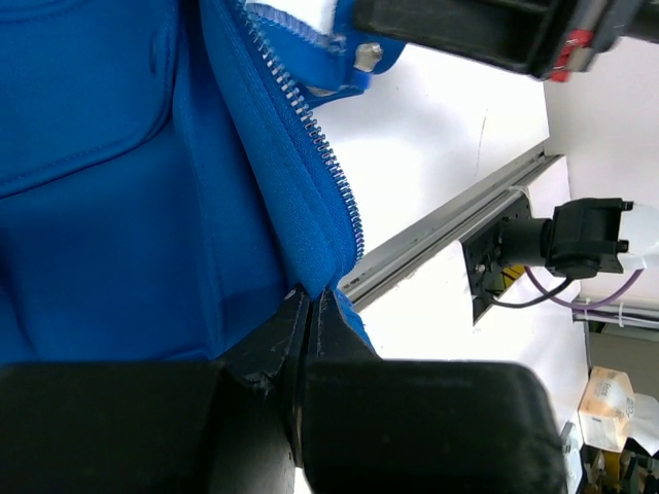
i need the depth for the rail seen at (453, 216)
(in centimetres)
50.2 cm
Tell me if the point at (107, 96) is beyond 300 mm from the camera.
nope
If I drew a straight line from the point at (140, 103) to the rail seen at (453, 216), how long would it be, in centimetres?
38.9 cm
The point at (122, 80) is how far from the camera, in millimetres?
205 mm
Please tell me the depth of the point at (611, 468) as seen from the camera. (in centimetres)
383.3 cm
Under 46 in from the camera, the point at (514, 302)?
yep
